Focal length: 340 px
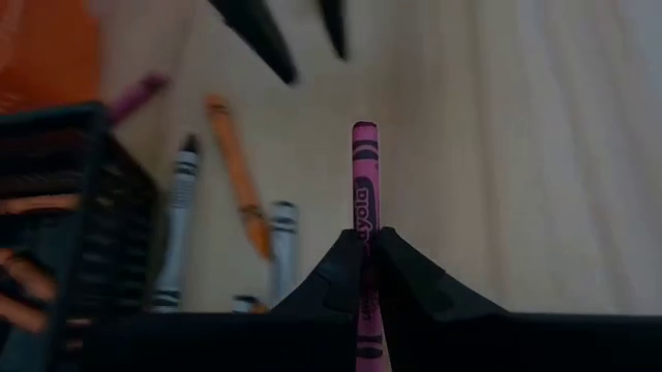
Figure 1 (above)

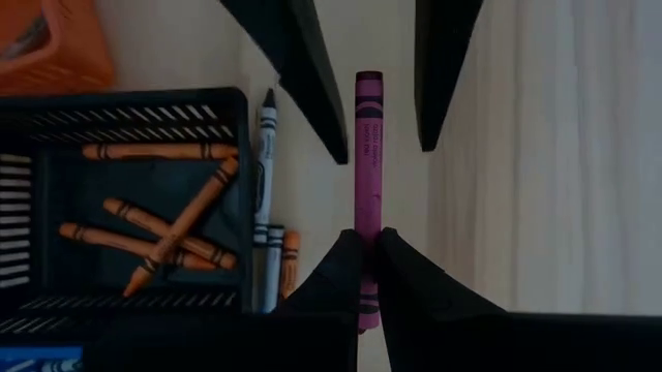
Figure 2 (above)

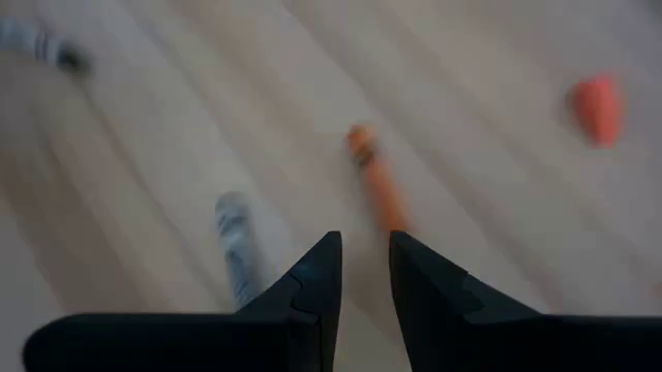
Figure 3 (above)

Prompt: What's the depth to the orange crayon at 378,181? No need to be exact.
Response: About 129 mm.

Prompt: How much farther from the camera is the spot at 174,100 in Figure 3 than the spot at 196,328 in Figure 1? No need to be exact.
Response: 111 mm.

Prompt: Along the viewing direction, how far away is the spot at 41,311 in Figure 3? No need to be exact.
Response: About 128 mm.

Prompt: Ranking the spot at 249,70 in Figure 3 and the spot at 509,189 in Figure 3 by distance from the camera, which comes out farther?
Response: The spot at 249,70 in Figure 3.

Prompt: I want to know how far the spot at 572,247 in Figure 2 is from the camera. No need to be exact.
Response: About 188 mm.

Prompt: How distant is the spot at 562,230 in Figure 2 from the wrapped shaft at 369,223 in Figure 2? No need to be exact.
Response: About 150 mm.

